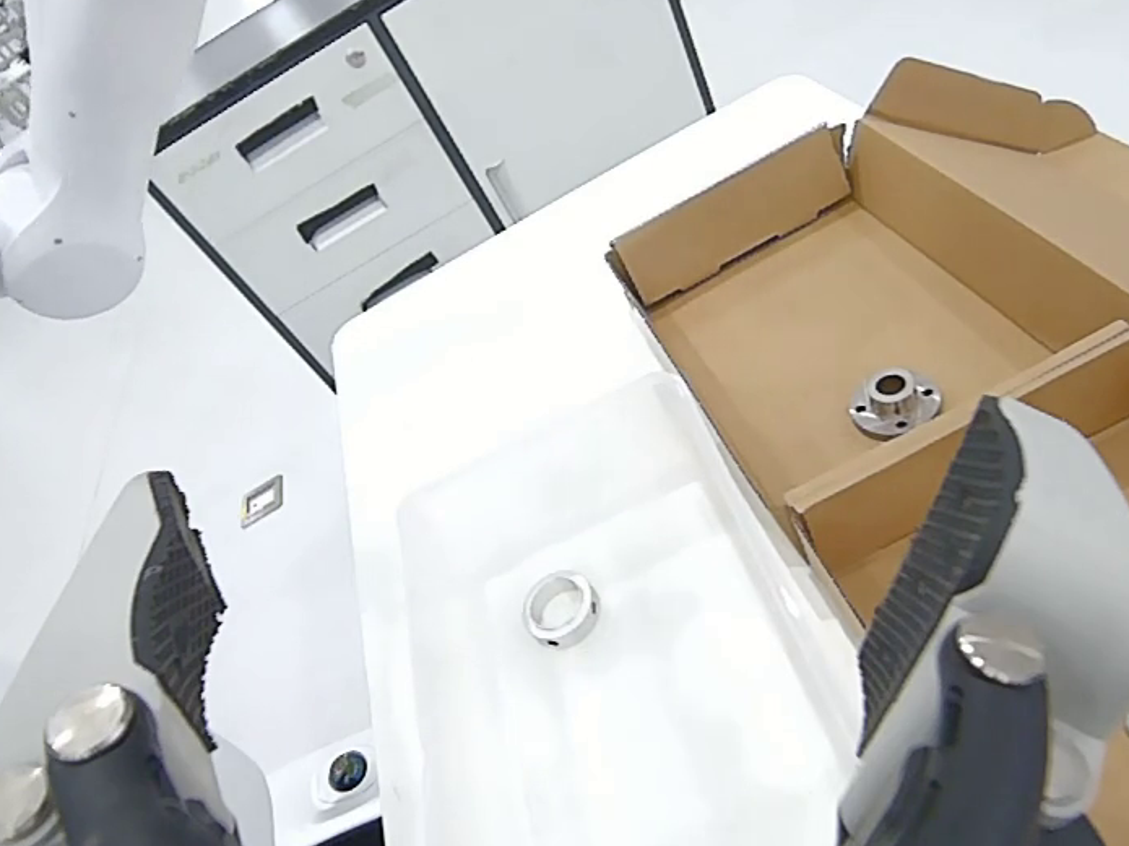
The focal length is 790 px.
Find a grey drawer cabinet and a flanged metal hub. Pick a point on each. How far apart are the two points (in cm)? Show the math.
Grey drawer cabinet: pixel (432, 135), depth ≈ 106.6 cm
Flanged metal hub: pixel (889, 400), depth ≈ 48.9 cm
Difference across the image ≈ 55.4 cm
Depth difference = 106.6 - 48.9 = 57.7 cm
Straight-line distance = √(difference across the image² + depth difference²) = √(55.4² + 57.7²) = 80.0 cm
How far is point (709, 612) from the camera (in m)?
0.467
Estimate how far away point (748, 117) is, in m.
0.816
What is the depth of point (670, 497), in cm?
53.5
